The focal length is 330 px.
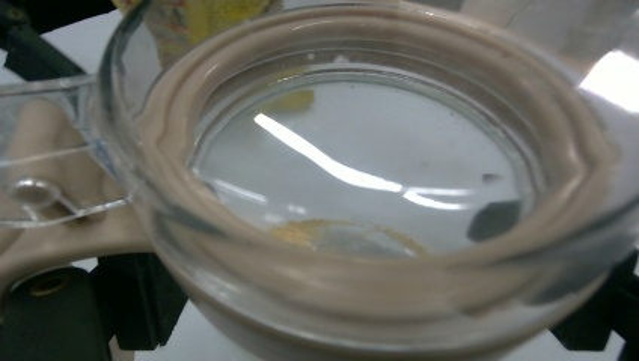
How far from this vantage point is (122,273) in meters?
0.062

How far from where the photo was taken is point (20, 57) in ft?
1.123

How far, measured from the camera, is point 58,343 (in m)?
0.048

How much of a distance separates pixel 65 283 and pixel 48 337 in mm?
10

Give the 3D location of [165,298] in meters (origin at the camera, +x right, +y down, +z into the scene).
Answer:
(-0.032, 0.024, 0.067)

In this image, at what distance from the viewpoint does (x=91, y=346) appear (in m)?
0.048

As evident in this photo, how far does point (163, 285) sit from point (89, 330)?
17 millimetres

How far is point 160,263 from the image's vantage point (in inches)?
2.58

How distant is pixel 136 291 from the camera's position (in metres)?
0.062

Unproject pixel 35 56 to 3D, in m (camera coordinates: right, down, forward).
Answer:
(-0.296, -0.130, 0.340)

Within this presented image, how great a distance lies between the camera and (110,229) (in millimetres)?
61

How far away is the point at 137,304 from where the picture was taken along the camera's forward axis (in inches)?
2.49

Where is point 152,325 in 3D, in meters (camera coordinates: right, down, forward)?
(-0.033, 0.029, 0.065)

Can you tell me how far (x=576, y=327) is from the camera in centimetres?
6.8
